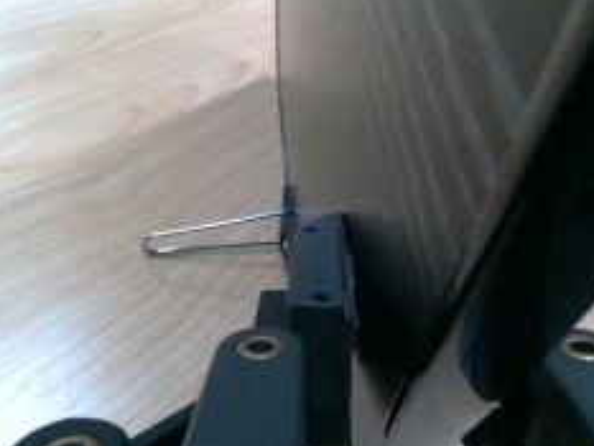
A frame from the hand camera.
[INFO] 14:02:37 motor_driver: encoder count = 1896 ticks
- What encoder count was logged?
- The logged encoder count was 1896 ticks.
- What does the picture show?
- A close view from a black gripper shows a dark panel standing upright on a light wood-grain surface, with a thin metal wire loop sticking out beside it.
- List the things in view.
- A dark upright panel, a metal wire loop, black gripper parts and a light wood-grain surface.
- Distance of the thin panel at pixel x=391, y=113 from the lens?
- 82 mm
